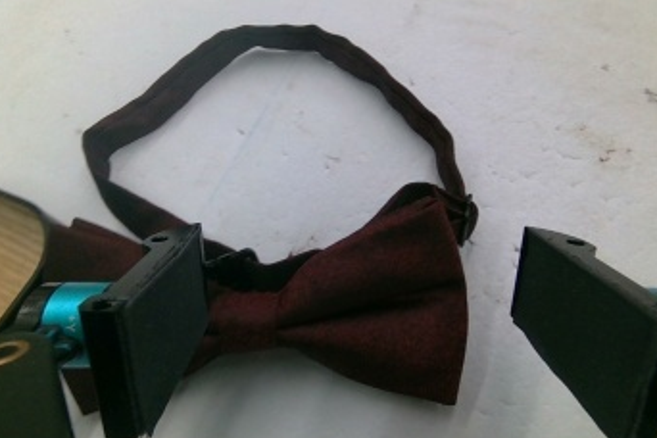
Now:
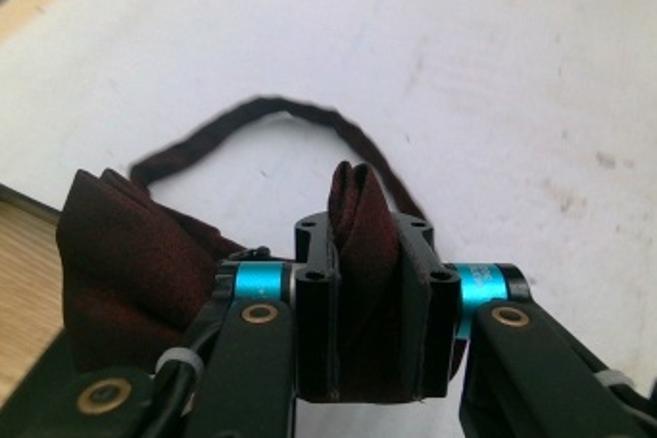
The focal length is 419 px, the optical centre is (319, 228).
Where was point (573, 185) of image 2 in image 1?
[615, 130]
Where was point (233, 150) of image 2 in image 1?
[205, 105]
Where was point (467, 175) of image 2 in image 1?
[484, 124]
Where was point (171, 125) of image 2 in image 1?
[134, 79]
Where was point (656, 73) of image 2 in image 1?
out of view
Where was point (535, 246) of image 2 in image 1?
[566, 208]
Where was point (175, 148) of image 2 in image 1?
[135, 106]
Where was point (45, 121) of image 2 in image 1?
out of view
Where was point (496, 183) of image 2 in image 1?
[519, 132]
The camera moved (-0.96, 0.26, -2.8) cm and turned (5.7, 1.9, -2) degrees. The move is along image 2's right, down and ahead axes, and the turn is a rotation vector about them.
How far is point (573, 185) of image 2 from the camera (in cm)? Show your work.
In image 1: (615, 130)
Lens distortion: small
Without the rotation = (615, 130) rotated by (-5.7, -1.9, 2) degrees = (592, 184)
Parallax in x = 592 − 573 = 19 px
Pixels from centre = 592 − 319 = 273 px
Depth = (focal length × move right − pixels from centre × move ahead) ÷ parallax = (419 × (-0.96) − 273 × (-2.8)) ÷ 19 = (-402.24 − (-764.4)) ÷ 19 = 362.16 ÷ 19 = 19.1 cm
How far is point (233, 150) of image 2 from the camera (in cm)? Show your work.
In image 1: (205, 105)
Lens distortion: small
Without the rotation = (205, 105) rotated by (-5.7, -1.9, 2) degrees = (196, 144)
Parallax in x = 196 − 233 = -37 px
Pixels from centre = 196 − 319 = -123 px
Depth = (focal length × move right − pixels from centre × move ahead) ÷ parallax = (419 × (-0.96) − (-123) × (-2.8)) ÷ (-37) = (-402.24 − 344.4) ÷ (-37) = -746.64 ÷ (-37) = 20.2 cm
